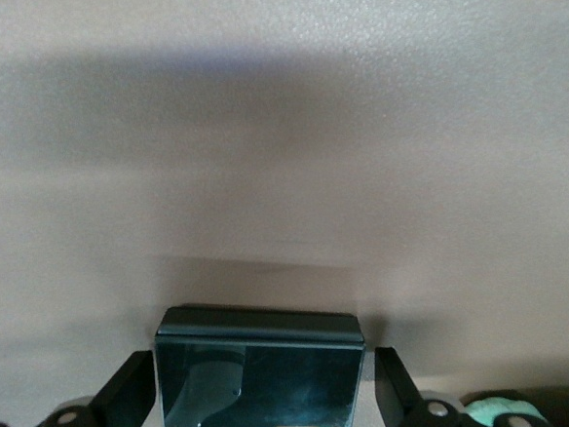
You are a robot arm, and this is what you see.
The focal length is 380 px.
From the end effector fingertips to the glossy black rectangular phone at (261, 389) it is 0.03 meters.
